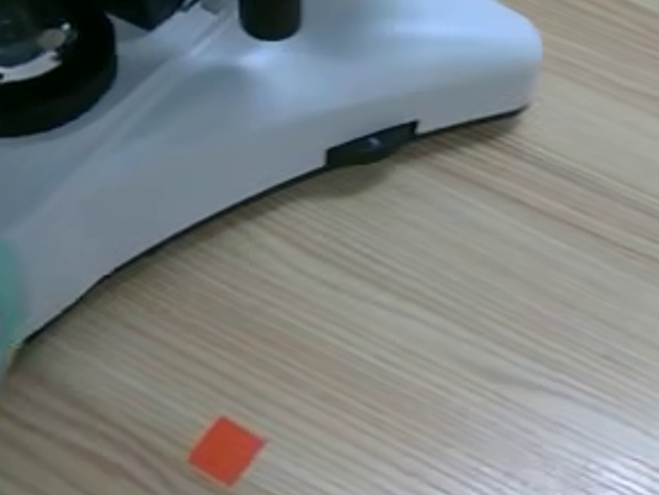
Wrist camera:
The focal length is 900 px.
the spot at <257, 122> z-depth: 337 mm.
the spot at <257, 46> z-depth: 341 mm.
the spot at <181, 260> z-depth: 358 mm.
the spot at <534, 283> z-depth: 359 mm.
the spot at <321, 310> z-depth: 348 mm.
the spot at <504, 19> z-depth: 396 mm.
